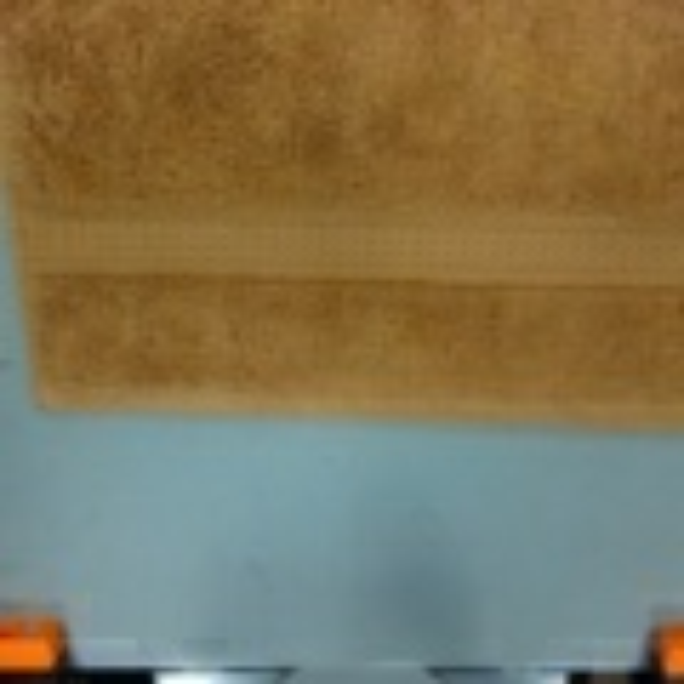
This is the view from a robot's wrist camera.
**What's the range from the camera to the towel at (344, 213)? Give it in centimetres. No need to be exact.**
About 31 centimetres

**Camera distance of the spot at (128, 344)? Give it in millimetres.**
About 333 millimetres

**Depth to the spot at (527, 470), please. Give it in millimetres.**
About 359 millimetres

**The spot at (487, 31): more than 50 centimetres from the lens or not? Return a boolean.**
False

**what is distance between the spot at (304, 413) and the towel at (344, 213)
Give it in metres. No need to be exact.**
About 0.08 metres

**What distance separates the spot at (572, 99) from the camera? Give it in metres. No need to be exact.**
About 0.29 metres

